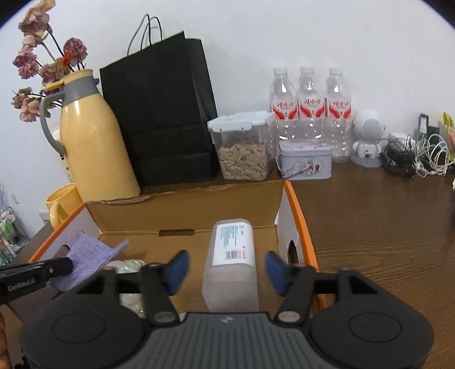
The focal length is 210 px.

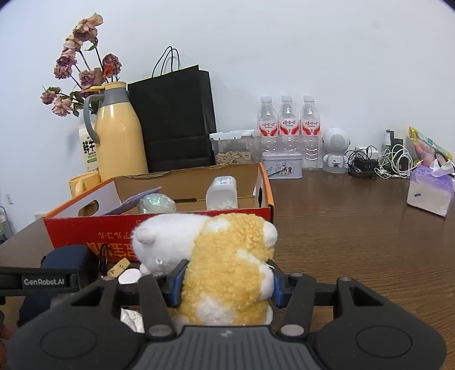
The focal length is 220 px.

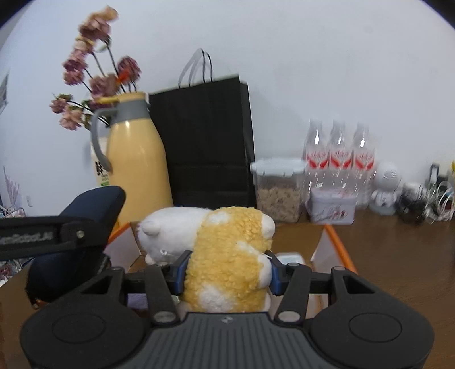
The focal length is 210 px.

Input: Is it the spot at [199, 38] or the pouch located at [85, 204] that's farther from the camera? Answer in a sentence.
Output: Of the spot at [199, 38] and the pouch located at [85, 204], the one farther from the camera is the spot at [199, 38].
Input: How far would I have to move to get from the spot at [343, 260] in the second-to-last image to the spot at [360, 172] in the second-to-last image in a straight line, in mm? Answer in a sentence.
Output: The actual distance between the spot at [343, 260] in the second-to-last image and the spot at [360, 172] in the second-to-last image is close to 446 mm.
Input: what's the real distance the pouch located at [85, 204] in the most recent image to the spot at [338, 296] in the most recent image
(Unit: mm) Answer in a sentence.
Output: As the crow flies, the pouch located at [85, 204] in the most recent image to the spot at [338, 296] in the most recent image is 211 mm.
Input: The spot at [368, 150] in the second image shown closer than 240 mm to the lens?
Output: no
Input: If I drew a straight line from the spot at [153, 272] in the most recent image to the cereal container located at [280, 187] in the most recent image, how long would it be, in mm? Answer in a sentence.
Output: The segment joining the spot at [153, 272] in the most recent image and the cereal container located at [280, 187] in the most recent image has a length of 387 mm.
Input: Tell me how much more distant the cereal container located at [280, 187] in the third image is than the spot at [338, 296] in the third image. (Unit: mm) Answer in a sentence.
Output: With the spot at [338, 296] in the third image set to zero depth, the cereal container located at [280, 187] in the third image sits at 376 mm.
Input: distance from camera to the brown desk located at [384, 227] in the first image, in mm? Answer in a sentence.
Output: The depth of the brown desk located at [384, 227] in the first image is 244 mm.
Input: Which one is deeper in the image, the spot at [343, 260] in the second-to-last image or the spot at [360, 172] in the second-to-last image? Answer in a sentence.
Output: For the spot at [360, 172] in the second-to-last image versus the spot at [343, 260] in the second-to-last image, the deeper object is the spot at [360, 172] in the second-to-last image.
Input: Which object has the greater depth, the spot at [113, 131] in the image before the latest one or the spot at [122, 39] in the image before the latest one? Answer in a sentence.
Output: When the spot at [113, 131] in the image before the latest one and the spot at [122, 39] in the image before the latest one are compared by camera distance, the farther is the spot at [122, 39] in the image before the latest one.
